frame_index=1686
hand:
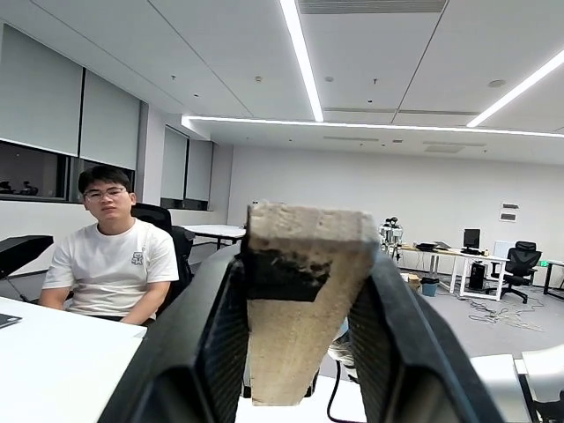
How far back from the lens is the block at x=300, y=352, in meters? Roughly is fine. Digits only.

0.10

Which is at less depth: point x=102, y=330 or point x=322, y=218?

point x=322, y=218

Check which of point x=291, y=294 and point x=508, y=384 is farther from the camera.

point x=508, y=384

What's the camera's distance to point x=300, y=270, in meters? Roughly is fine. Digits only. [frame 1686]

0.07

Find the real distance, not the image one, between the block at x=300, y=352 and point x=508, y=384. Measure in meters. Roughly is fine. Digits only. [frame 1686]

0.26

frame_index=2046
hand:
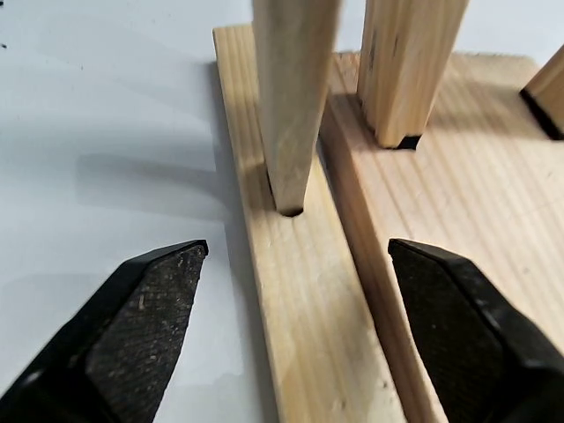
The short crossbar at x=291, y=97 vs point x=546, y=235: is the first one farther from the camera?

no

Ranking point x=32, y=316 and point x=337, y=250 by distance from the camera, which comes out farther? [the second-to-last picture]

point x=32, y=316

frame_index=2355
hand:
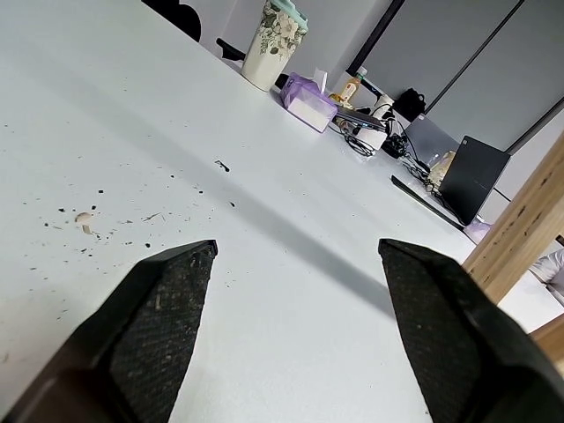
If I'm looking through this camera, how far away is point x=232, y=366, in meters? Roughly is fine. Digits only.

0.11

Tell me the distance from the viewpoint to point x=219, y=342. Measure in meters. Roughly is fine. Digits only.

0.11

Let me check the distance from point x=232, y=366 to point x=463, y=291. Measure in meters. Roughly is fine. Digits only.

0.09

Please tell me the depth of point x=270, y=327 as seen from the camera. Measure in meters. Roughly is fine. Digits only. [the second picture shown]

0.09

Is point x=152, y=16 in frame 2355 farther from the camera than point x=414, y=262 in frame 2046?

yes

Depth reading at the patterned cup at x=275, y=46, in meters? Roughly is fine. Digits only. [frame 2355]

0.49

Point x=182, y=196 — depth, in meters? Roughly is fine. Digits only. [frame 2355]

0.17

